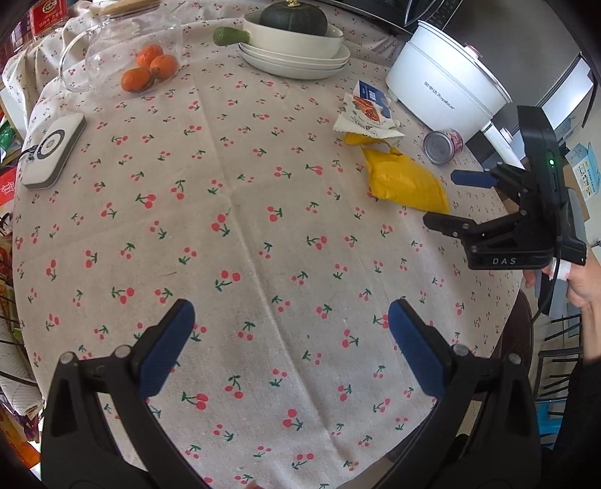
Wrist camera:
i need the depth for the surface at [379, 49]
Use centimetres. 38.2 cm, roughly.
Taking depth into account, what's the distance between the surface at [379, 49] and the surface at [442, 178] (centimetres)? It comes to 37.2 cm.
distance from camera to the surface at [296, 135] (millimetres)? About 227 mm from the camera.
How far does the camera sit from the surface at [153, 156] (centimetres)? 17.1 cm from the camera.
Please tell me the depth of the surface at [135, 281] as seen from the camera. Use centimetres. 13.2 cm from the camera.
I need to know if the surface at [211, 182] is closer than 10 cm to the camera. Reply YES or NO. NO
